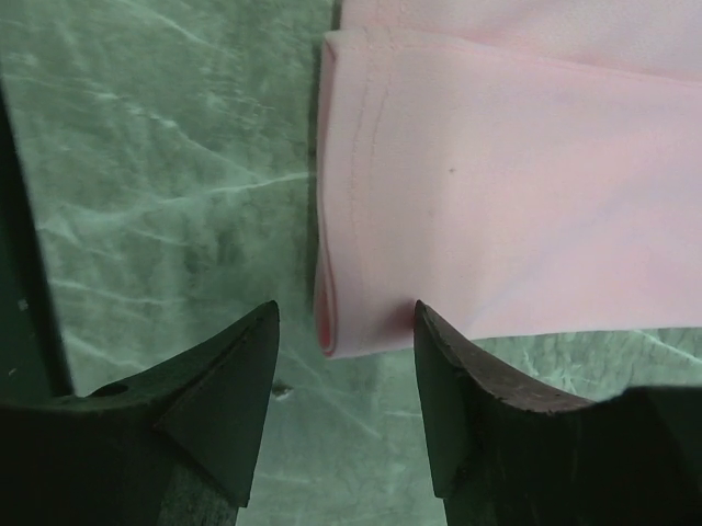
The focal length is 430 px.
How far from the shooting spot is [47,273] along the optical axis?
0.132m

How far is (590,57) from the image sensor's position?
0.142 m

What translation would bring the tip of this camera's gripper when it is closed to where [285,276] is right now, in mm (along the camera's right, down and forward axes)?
(-21, -13, 3)

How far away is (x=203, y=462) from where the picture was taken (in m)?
0.080

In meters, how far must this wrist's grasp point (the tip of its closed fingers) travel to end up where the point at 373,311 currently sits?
0.011

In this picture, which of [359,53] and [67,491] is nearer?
[67,491]

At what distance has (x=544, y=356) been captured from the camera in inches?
7.92

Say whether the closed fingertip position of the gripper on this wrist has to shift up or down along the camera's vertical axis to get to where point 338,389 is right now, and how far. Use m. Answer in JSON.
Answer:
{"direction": "down", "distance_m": 0.035}

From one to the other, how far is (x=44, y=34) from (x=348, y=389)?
0.153 m

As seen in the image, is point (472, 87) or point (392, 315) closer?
point (472, 87)

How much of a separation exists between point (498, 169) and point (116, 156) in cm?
12.0

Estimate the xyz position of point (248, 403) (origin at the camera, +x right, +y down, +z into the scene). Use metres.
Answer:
(-0.028, 0.037, 0.110)

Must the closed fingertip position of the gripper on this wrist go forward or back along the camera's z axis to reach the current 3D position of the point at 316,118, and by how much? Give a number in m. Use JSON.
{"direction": "back", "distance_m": 0.018}

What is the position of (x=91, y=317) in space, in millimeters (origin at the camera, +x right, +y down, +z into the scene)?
(-89, 19, 142)

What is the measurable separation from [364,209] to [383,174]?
13 mm

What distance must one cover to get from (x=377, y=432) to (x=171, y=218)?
0.130m

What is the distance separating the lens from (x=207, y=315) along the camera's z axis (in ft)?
0.496

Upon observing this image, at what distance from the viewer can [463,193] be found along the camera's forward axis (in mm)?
149

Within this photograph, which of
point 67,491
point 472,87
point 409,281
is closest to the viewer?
point 67,491

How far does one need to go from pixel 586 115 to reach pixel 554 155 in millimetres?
17

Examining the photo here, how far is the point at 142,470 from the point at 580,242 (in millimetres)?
166

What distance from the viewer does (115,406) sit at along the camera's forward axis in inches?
2.47

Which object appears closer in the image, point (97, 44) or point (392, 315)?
point (97, 44)

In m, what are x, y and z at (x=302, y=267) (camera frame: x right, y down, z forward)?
(-0.020, 0.002, 0.152)

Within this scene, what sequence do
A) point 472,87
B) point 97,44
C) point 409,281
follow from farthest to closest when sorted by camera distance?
point 409,281, point 472,87, point 97,44

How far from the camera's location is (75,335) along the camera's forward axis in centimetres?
14.3

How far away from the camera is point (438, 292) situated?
0.529 ft
